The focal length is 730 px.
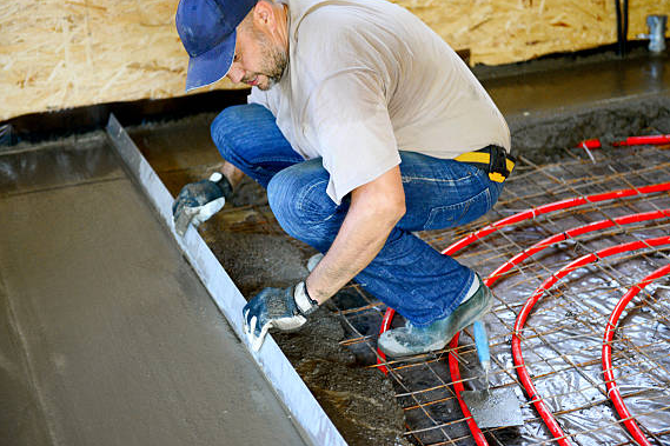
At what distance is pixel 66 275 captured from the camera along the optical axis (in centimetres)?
262

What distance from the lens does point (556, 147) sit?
3.81 m

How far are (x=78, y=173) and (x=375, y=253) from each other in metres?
2.03

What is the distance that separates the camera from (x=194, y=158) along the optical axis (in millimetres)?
3569

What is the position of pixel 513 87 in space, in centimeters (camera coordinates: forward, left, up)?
(433, -107, 81)

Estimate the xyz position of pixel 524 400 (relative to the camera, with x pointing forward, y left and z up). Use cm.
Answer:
(220, -57, -54)

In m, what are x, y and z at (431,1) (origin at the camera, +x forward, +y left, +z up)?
(4.18, -0.56, 1.28)

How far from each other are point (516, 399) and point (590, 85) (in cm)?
271

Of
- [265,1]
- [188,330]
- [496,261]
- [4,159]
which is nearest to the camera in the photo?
[265,1]

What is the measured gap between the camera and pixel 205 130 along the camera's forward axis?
3927 millimetres

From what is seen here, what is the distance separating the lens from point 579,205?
10.5 feet

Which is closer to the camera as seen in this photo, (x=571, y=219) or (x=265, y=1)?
(x=265, y=1)

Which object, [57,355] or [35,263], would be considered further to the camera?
[35,263]

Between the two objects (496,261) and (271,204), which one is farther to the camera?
(496,261)

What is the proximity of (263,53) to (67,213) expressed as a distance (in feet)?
4.97

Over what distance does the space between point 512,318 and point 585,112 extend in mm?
1772

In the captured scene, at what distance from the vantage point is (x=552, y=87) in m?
4.29

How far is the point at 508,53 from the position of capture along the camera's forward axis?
449 centimetres

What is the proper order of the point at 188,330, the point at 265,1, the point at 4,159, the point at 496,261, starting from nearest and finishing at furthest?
the point at 265,1
the point at 188,330
the point at 496,261
the point at 4,159

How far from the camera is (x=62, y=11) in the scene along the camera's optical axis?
3.51 meters

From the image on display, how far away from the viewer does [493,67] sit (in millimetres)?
4488

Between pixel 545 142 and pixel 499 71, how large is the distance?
2.95ft

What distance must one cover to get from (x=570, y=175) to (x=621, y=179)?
0.76 feet
